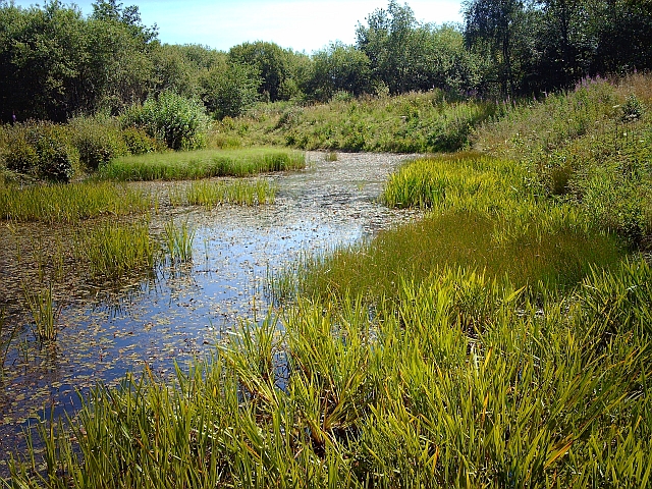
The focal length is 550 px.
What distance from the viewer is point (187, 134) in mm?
14562

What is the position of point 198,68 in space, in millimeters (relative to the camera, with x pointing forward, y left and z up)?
(41031, 9561, 13142)

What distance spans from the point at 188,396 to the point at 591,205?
4.29 m

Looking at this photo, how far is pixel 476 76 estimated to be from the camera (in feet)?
71.9

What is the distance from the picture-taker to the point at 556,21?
17.9 m

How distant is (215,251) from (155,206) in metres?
2.57

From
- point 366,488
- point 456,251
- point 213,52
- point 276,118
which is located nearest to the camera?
point 366,488

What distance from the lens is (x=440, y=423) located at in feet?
5.94

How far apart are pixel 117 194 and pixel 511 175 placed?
571 cm

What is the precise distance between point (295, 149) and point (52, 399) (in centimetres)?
1592

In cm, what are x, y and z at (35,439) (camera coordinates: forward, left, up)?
(247, 131, -88)

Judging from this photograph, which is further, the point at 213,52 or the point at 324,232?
the point at 213,52

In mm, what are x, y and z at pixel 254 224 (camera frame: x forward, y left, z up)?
(7000, 916, 253)

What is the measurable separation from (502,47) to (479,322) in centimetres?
1852

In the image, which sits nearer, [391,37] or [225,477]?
[225,477]

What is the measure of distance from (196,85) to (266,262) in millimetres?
28668

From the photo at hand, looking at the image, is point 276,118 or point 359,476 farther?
point 276,118

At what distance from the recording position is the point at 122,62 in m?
27.6

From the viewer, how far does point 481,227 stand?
502cm

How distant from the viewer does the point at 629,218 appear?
4.62m

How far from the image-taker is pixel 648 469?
1.41 metres

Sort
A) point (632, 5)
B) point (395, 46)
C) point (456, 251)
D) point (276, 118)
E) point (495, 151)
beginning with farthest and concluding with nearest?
point (395, 46), point (276, 118), point (495, 151), point (632, 5), point (456, 251)

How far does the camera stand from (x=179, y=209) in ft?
26.4
